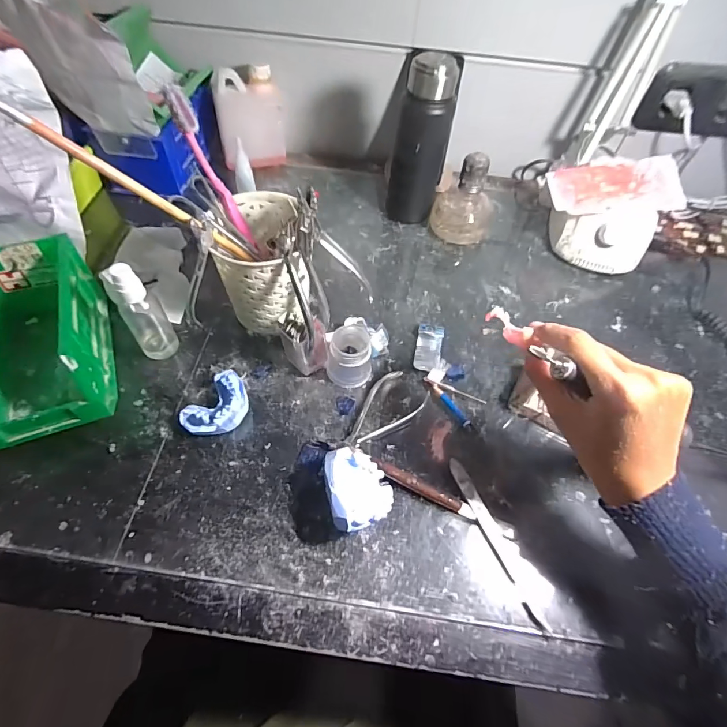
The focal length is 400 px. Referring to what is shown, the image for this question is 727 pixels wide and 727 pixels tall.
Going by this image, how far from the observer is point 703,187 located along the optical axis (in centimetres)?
62.4

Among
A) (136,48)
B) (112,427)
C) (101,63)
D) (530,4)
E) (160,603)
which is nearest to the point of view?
(160,603)

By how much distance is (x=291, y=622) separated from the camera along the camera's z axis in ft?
0.964

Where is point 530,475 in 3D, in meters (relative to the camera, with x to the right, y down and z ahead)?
(0.149, 0.100, 0.369)

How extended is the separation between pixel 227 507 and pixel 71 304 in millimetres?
223

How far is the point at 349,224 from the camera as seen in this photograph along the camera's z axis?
53.8 cm

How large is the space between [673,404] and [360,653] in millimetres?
265

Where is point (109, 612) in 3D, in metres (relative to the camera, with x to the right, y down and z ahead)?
(-0.183, 0.179, 0.286)

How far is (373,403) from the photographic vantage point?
395 millimetres

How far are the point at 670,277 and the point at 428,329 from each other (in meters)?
0.340

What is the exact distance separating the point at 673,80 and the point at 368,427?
1.917ft

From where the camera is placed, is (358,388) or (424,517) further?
(358,388)

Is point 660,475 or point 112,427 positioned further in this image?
point 112,427

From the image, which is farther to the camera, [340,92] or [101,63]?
[340,92]

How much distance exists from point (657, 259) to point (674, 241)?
3.3cm

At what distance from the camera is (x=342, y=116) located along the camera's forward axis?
59.5cm

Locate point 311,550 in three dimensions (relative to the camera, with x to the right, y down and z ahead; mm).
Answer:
(-41, 146, 318)

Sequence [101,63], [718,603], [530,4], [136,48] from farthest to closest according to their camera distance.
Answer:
[530,4]
[136,48]
[101,63]
[718,603]

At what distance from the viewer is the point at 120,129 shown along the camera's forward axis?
1.519 feet

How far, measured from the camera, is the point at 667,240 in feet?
1.746

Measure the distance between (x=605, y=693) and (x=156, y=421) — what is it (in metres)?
0.404

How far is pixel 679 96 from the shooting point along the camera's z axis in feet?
1.742

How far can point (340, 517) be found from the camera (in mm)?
298
